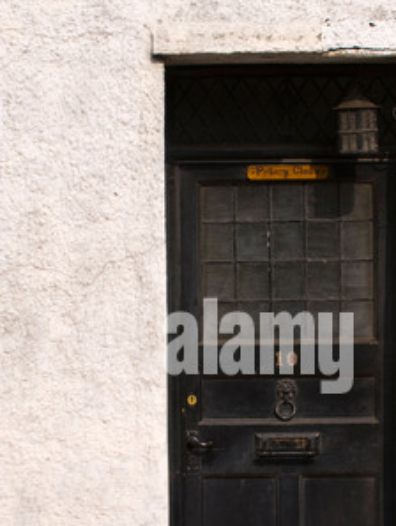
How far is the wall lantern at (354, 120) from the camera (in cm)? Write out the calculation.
Endpoints: (356, 93), (356, 156)
True size ~ 29.2 cm
Apparent size = 156 - 93 = 63 px
Focal length ~ 1250 px
Depth = focal length * true size / apparent size = 1250 * 29.2 / 63 = 579.4 cm
